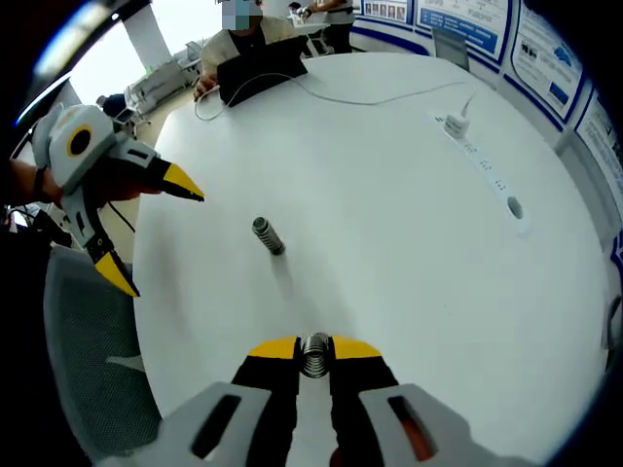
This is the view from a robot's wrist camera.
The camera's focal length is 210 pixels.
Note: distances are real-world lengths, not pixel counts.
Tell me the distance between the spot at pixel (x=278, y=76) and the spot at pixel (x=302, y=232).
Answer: 17.1 inches
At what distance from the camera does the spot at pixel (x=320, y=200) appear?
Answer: 9.2 inches
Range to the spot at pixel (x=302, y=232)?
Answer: 8.6 inches
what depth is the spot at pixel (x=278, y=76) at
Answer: 14.9 inches
